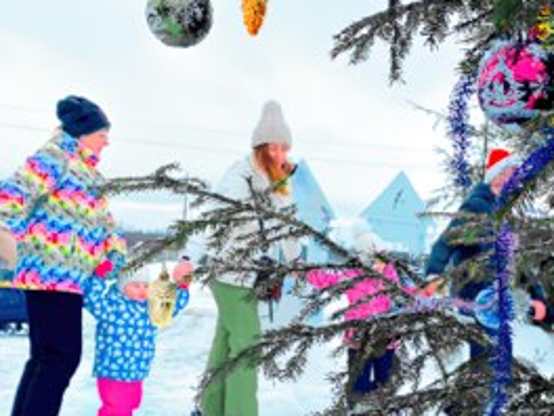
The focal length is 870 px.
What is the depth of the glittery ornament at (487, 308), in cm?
194.6
